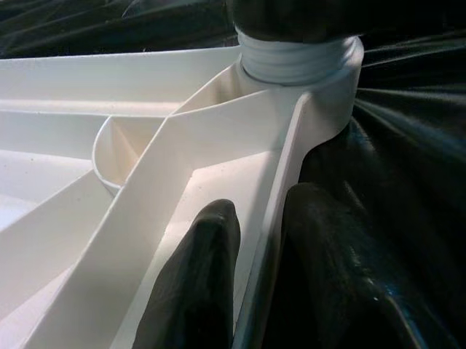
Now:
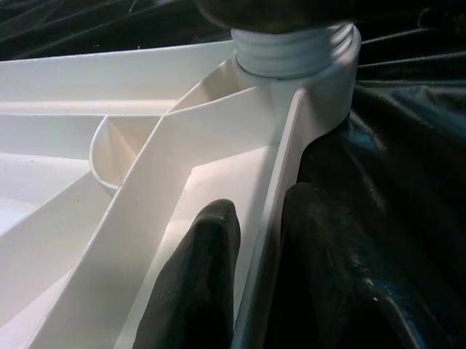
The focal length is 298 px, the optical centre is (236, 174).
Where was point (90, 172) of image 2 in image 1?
[92, 171]
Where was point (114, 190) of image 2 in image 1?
[116, 190]
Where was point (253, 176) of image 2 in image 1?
[254, 179]
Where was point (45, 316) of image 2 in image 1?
[45, 311]
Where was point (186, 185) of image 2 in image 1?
[187, 186]
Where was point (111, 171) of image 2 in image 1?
[113, 170]
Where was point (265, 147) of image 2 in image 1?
[267, 152]
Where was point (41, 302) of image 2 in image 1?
[39, 299]
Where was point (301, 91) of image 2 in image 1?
[304, 97]
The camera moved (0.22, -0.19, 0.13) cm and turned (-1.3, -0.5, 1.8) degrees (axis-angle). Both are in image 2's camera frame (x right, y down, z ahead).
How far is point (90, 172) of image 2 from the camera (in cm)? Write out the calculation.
Match in image 1: (92, 171)
Lens distortion: small
Without the rotation = (92, 171) rotated by (1.3, 0.5, -1.8) degrees = (95, 169)
Parallax in x = 95 - 90 = 5 px, too small to triangulate
Estimated depth ≈ 14.1 cm
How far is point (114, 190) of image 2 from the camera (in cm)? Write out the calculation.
Match in image 1: (116, 190)
Lens distortion: small
Without the rotation = (116, 190) rotated by (1.3, 0.5, -1.8) degrees = (120, 187)
Parallax in x = 120 - 114 = 6 px, too small to triangulate
Estimated depth ≈ 12.6 cm
